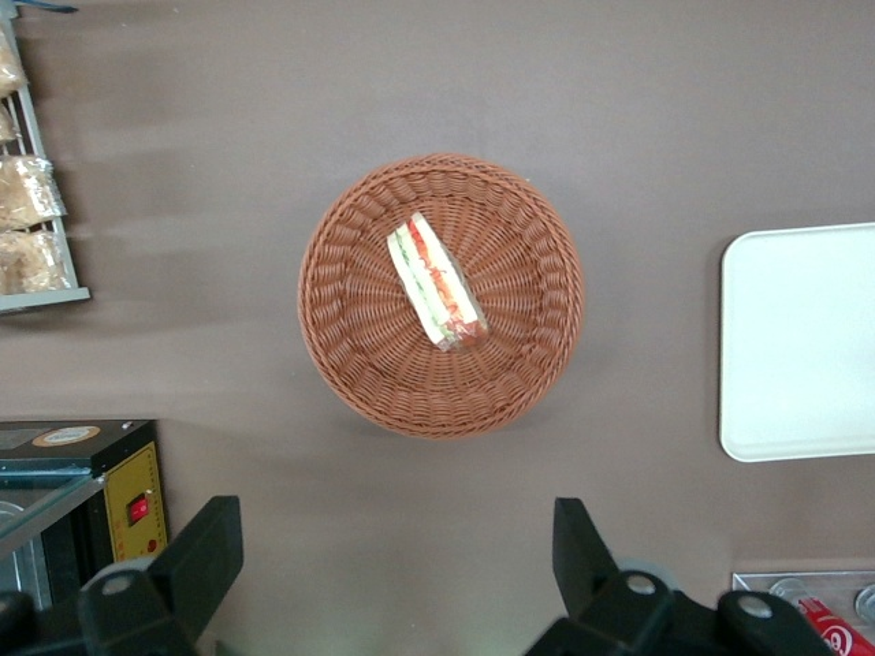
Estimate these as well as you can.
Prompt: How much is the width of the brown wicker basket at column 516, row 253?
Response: 0.291m

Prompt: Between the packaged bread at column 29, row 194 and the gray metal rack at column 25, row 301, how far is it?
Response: 0.111m

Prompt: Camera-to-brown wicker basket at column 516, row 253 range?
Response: 0.576m

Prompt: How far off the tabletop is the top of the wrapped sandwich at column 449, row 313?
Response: 0.129m

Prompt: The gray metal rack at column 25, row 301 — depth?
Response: 0.536m

